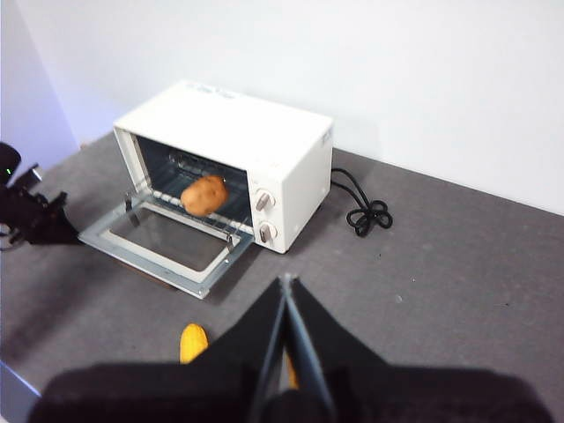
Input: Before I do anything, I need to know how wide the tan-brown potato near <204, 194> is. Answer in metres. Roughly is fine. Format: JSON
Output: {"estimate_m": 0.08}
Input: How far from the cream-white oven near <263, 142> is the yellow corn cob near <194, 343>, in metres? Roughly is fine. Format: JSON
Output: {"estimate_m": 0.34}
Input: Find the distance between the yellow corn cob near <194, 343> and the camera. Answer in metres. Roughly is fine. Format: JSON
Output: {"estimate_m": 0.60}
